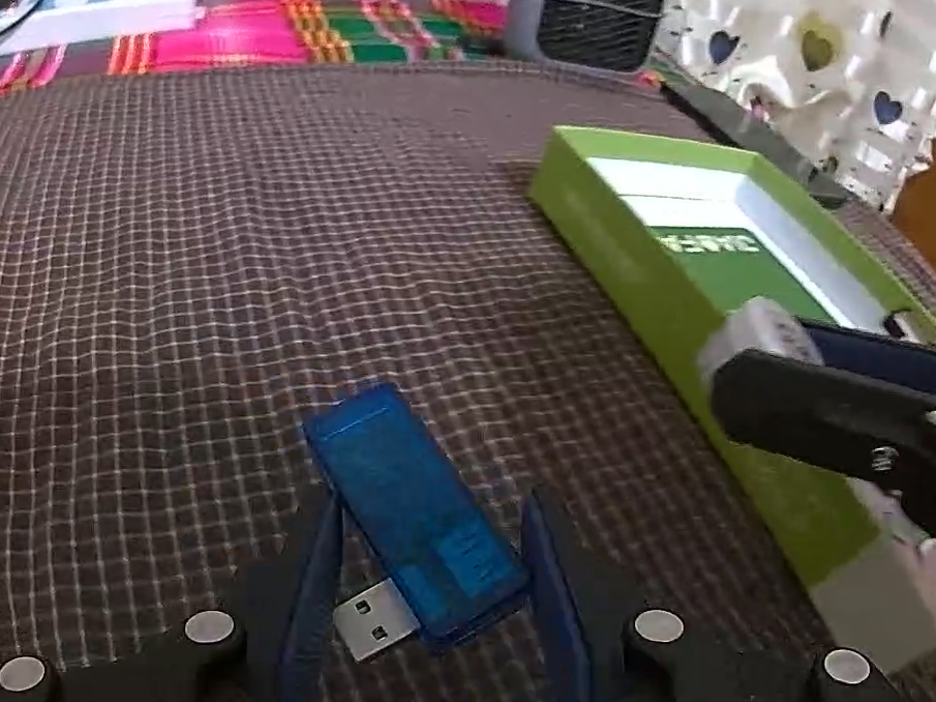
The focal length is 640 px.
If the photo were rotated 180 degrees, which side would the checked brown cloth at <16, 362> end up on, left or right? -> right
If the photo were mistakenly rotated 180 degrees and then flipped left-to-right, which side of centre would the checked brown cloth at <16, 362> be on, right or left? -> left
